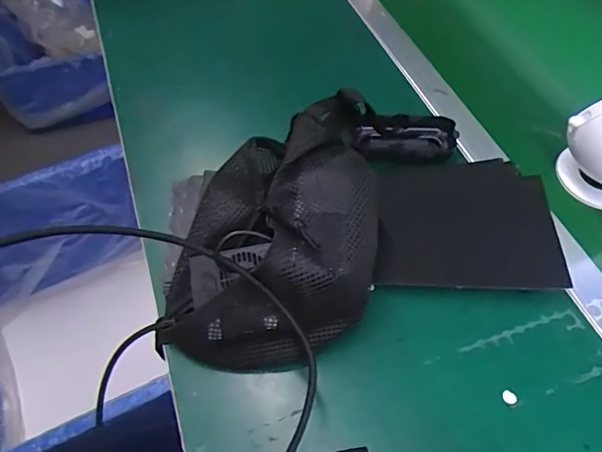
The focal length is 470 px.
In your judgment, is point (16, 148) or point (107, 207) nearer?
point (107, 207)

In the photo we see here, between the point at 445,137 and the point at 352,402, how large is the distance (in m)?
0.293

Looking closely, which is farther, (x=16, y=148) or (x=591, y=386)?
(x=16, y=148)

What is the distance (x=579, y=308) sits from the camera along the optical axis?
40.2 cm

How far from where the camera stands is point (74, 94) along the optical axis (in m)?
1.343

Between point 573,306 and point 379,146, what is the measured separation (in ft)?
0.783

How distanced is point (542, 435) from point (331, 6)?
909 millimetres

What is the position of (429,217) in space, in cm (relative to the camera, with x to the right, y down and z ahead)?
(13.9, -1.0, 50.7)

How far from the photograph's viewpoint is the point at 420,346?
0.390 m

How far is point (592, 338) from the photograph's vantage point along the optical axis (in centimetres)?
39.0

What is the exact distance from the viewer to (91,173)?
73.3cm

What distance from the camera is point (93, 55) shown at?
1333 mm

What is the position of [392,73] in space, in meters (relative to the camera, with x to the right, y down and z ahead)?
(0.230, -0.384, 1.174)

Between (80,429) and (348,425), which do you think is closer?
(348,425)

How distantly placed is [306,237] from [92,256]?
58.6 centimetres

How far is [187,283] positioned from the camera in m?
0.408

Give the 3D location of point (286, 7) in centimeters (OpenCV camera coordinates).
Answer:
(-3.0, -43.5, 93.2)

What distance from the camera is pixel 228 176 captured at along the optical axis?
41.3 cm

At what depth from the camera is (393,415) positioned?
14.49 inches

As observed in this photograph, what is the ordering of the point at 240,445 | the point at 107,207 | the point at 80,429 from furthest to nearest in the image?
the point at 107,207
the point at 80,429
the point at 240,445

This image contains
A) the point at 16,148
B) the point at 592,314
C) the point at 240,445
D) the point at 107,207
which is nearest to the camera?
the point at 240,445

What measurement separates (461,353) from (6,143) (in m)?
1.483

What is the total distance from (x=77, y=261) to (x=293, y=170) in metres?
0.569
